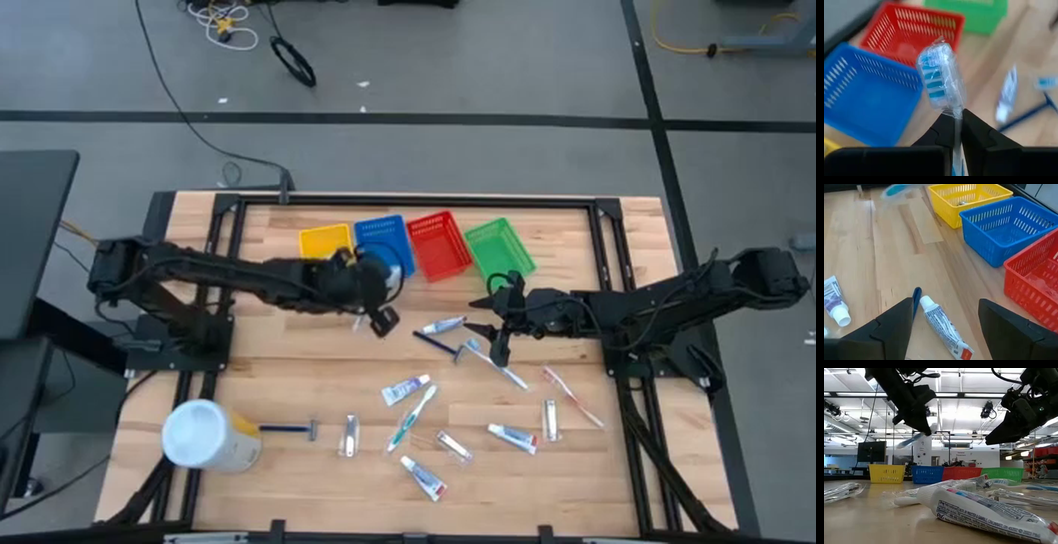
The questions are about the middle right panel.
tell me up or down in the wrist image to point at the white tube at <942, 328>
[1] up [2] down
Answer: 2
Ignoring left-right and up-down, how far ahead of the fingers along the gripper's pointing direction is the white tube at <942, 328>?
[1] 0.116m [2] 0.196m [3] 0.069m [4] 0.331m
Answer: 3
